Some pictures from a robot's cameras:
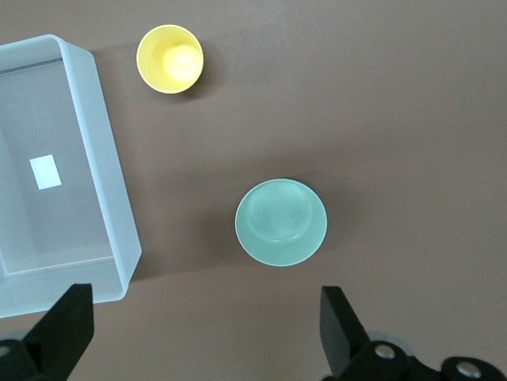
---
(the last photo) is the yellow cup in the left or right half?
left
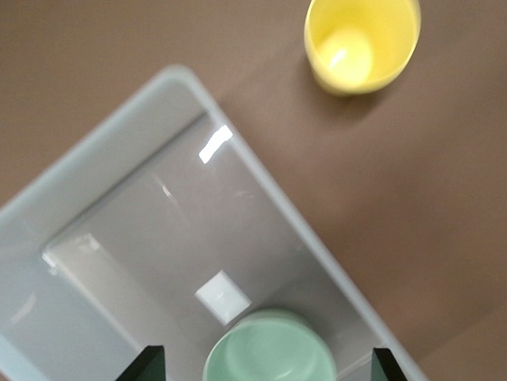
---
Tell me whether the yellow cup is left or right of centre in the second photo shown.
right
